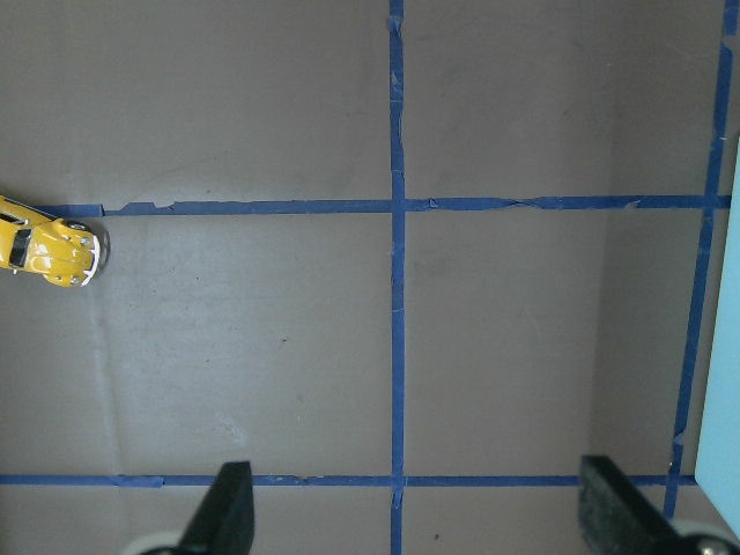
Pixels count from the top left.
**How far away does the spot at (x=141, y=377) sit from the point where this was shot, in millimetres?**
About 454 millimetres

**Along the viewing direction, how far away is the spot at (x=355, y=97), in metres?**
About 0.40 metres

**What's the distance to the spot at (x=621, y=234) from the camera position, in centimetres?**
About 42 centimetres

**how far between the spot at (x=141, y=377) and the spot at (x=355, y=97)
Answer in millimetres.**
About 289 millimetres

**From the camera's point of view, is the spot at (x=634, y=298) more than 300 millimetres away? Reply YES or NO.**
YES

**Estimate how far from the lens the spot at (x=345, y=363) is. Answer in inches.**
About 18 inches

